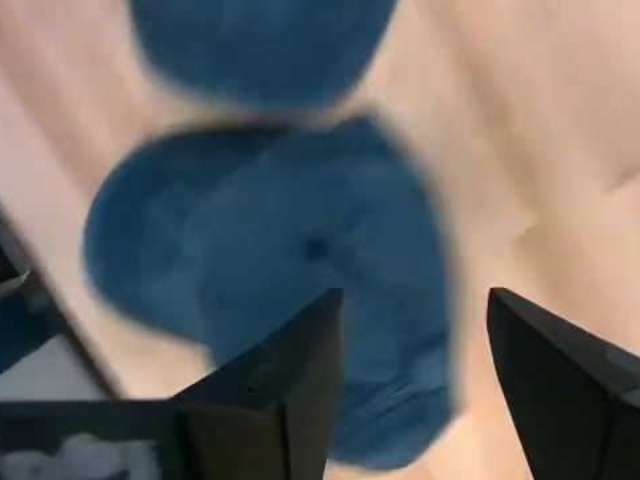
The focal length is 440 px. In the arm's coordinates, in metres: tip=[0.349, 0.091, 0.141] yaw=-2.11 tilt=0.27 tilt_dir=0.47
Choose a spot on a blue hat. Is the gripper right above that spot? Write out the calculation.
Blue hat: at (280, 279)
Spot straight below the gripper: (462, 219)
Offset right in the picture ≈ -0.103 m
Offset up in the picture ≈ -0.037 m
Picture right, in the arm's axes = (cos(yaw), sin(yaw)) = (cos(-2.11), sin(-2.11)) = (-0.513, -0.858)
Picture up, in the arm's axes = (-sin(yaw), cos(yaw)) = (0.858, -0.513)
Move = offset right * picture right + offset up * picture up = -0.103 * (-0.513, -0.858) + (-0.037) * (0.858, -0.513) = (0.021, 0.107) m
New position = tip + move = (0.349, 0.091) + (0.021, 0.107) = (0.370, 0.198) m
Length of the move = sqrt(0.021^2 + 0.107^2) = 0.109 m
Lined up (within 0.02 m)? 0.109 >= 0.02, so no
